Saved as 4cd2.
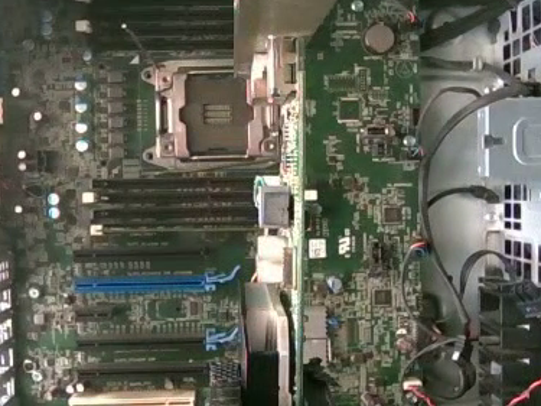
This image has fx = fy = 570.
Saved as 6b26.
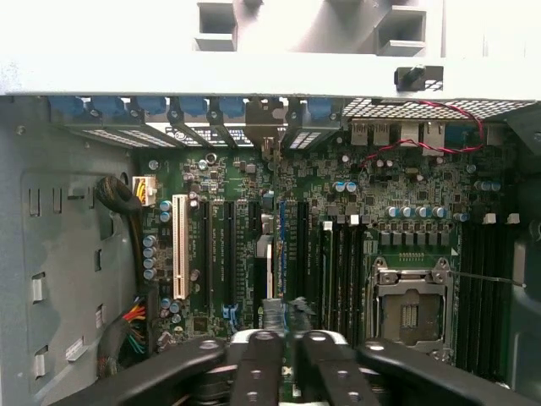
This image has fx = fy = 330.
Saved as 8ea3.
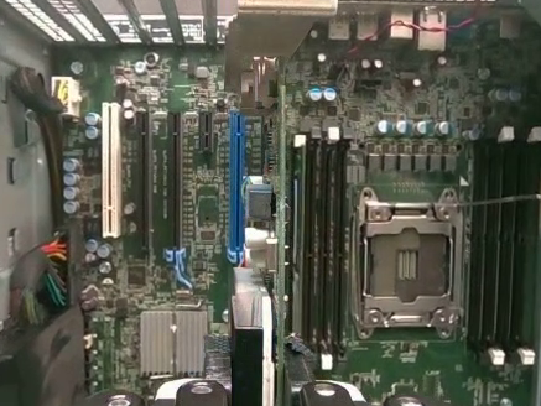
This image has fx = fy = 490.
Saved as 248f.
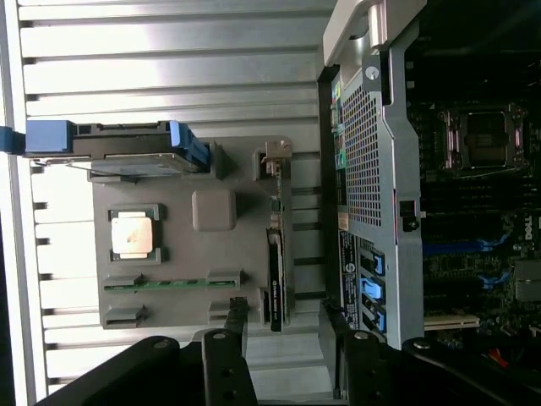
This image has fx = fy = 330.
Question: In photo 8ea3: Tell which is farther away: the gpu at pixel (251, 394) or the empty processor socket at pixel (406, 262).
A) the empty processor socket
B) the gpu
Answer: A) the empty processor socket

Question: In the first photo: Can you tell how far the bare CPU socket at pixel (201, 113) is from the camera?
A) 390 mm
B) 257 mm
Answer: A) 390 mm

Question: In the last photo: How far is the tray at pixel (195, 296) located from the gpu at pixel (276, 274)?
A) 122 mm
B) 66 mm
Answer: A) 122 mm

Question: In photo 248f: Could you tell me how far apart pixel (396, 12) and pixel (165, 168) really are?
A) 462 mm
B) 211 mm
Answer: B) 211 mm

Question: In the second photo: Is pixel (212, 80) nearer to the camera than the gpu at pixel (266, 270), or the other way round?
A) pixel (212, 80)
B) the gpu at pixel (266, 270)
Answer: A) pixel (212, 80)

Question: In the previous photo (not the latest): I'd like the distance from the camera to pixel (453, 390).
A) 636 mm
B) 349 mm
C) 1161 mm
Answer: B) 349 mm

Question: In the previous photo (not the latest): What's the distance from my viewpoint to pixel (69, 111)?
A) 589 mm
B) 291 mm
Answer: B) 291 mm

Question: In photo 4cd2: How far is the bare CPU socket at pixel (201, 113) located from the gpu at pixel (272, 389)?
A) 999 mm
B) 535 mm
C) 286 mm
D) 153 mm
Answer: C) 286 mm

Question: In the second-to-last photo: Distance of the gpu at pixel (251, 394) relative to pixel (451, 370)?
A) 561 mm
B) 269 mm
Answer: B) 269 mm

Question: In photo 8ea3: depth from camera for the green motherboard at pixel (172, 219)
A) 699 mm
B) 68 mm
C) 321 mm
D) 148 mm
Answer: C) 321 mm

